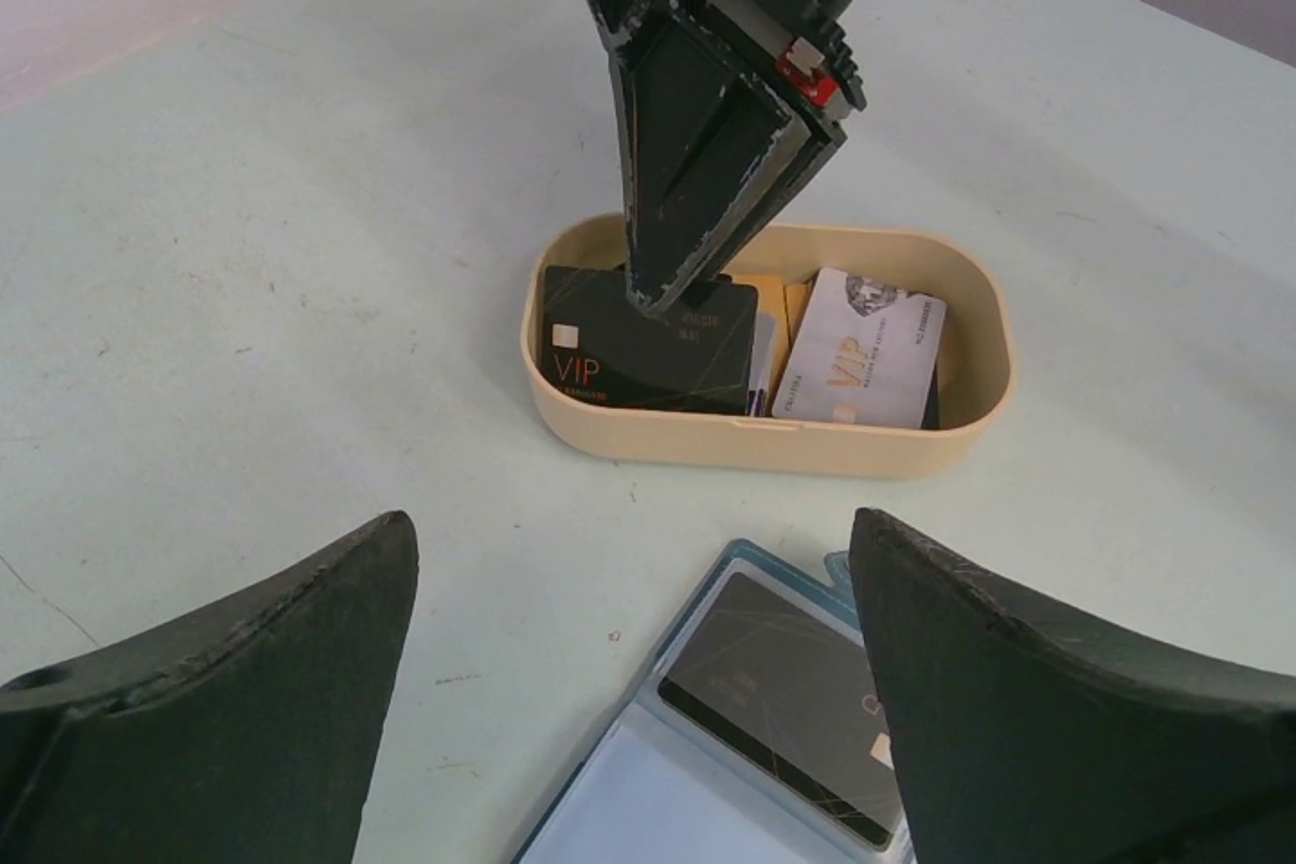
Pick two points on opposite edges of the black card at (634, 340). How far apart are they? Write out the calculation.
Real size ≈ 8.3 cm
Opposite edges: (542, 332), (750, 351)
Size in pixels = √((750 − 542)² + (351 − 332)²) = 209 px
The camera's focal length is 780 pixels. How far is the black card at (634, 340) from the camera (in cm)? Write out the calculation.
Depth = focal length × real size ÷ size in pixels = 780 × 8.3 ÷ 209 = 31.0 cm
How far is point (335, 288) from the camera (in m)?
0.364
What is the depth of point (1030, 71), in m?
0.450
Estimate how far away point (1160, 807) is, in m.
0.061
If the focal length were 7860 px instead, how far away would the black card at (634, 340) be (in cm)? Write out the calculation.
Depth = focal length × real size ÷ size in pixels = 7860 × 8.3 ÷ 209 = 312.1 cm
